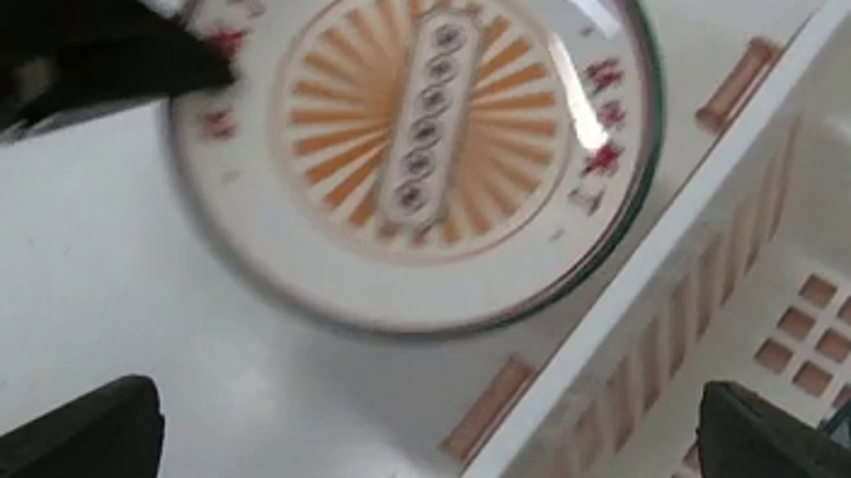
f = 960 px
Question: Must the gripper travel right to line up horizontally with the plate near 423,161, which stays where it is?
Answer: No

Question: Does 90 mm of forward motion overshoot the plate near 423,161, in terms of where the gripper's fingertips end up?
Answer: No

